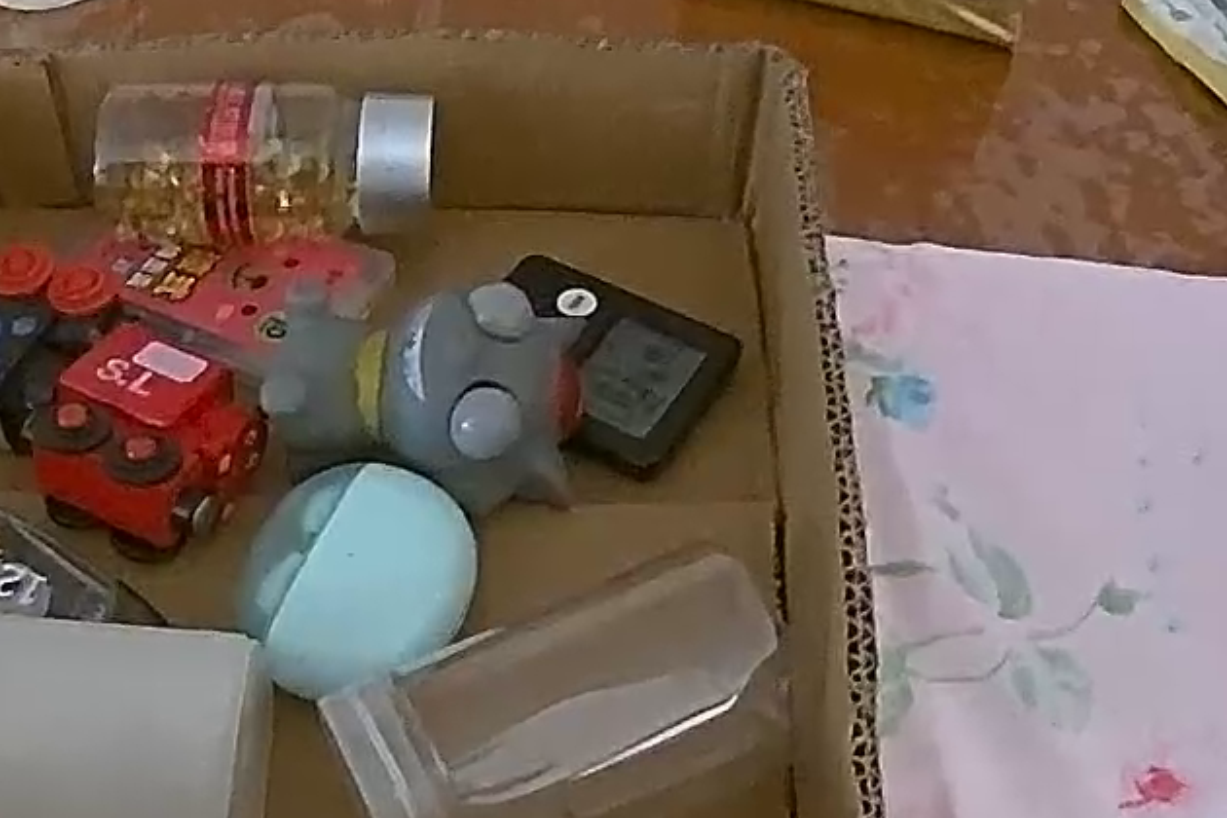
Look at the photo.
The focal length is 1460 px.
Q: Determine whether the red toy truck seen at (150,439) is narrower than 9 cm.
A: Yes.
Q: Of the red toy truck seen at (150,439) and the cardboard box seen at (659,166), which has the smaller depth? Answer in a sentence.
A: Of the red toy truck seen at (150,439) and the cardboard box seen at (659,166), nearest the camera position is the red toy truck.
